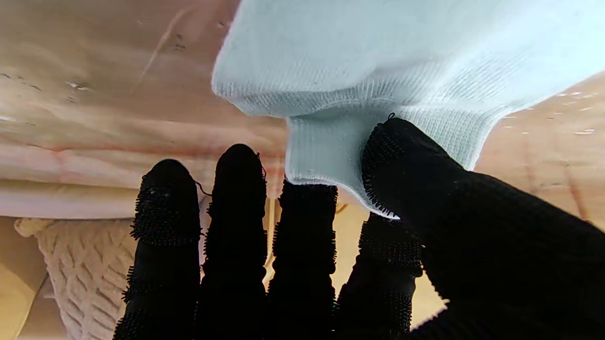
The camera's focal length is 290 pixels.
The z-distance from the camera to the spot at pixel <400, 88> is 85 millimeters.
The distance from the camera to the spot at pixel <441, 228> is 62 millimeters.
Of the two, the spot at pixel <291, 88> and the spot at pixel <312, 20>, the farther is the spot at pixel <291, 88>.
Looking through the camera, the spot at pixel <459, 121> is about 101 millimeters away.
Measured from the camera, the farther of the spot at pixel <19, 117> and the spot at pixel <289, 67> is the spot at pixel <19, 117>.
